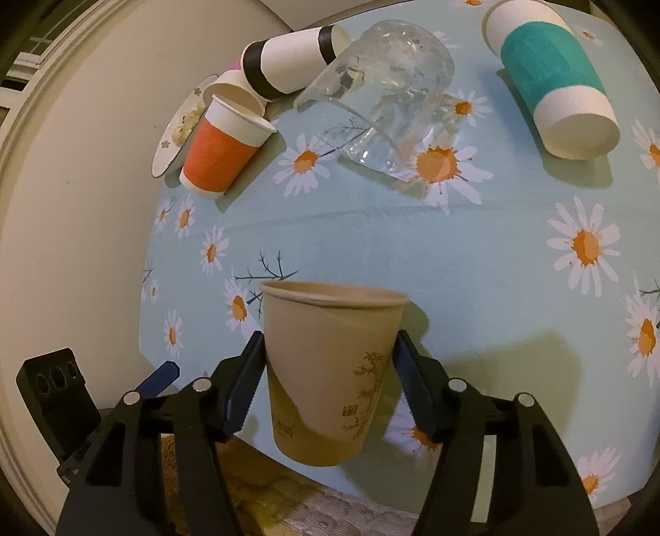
- closest to lens, the tan paper cup at x=325, y=371 or the point at x=288, y=109: tan paper cup at x=325, y=371
- distance camera to the point at x=157, y=165 (cm): 36.2
- point-to-point distance the tan paper cup at x=325, y=371–the point at x=348, y=116 (cm): 18.8
- the point at x=225, y=349 depth (from camera) (cm): 21.5
- the point at x=163, y=155 / the point at x=225, y=349 distance (cm): 40.4
- est. distance the point at x=438, y=145 to the point at x=288, y=109 (cm): 16.5
- the point at x=189, y=77 to the point at x=157, y=165 dist (cm): 59.3
